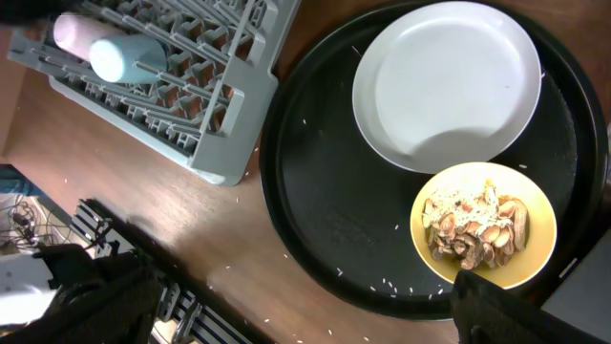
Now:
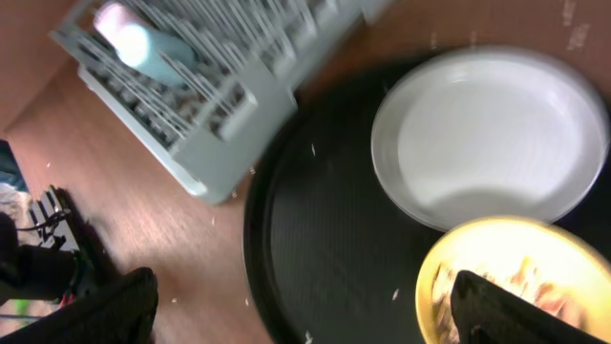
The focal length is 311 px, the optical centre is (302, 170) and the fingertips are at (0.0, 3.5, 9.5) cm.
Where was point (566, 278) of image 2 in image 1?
[516, 192]
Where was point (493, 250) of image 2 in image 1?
[463, 181]
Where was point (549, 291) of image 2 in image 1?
[505, 202]
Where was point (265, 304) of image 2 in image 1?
[301, 255]
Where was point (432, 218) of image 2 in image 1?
[414, 163]
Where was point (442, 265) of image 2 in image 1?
[427, 200]
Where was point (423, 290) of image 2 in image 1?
[416, 221]
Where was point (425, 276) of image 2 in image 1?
[416, 212]
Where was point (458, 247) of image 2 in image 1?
[438, 185]
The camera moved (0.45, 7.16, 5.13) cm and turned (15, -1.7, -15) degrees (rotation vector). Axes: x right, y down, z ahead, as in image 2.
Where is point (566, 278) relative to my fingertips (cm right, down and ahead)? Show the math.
In image 1: (516, 192)
Lens distortion: small
Without the rotation = (516, 192) rotated by (-15, 1.7, 15) degrees = (522, 342)
Parallax in y = 342 − 278 = 64 px
Pixels from centre = 342 − 170 = 172 px
Depth = (focal length × move down − pixels from centre × move ahead) ÷ parallax = (311 × 7.16 − 172 × 5.13) ÷ 64 = (2226.76 − 882.36) ÷ 64 = 1344.4 ÷ 64 = 21.0 cm
Right of the camera ≈ 18.0 cm
Down from the camera ≈ 7.4 cm
Offset = (right, down, depth) − fingertips = (18.0, 7.4, 21.0) − (0.0, 3.5, 9.5) = (18.0, 3.9, 11.5) cm
Is that point where the fingertips would close? no
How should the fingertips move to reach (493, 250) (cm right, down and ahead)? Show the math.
In image 1: (463, 181)
Lens distortion: small
Without the rotation = (463, 181) rotated by (-15, 1.7, 15) degrees = (465, 312)
Parallax in y = 312 − 250 = 62 px
Pixels from centre = 312 − 170 = 142 px
Depth = (focal length × move down − pixels from centre × move ahead) ÷ parallax = (311 × 7.16 − 142 × 5.13) ÷ 62 = (2226.76 − 728.46) ÷ 62 = 1498.3 ÷ 62 = 24.2 cm
Right of the camera ≈ 15.0 cm
Down from the camera ≈ 6.3 cm
Offset = (right, down, depth) − fingertips = (15.0, 6.3, 24.2) − (0.0, 3.5, 9.5) = (15.0, 2.8, 14.7) cm
Is that point where the fingertips would close? no
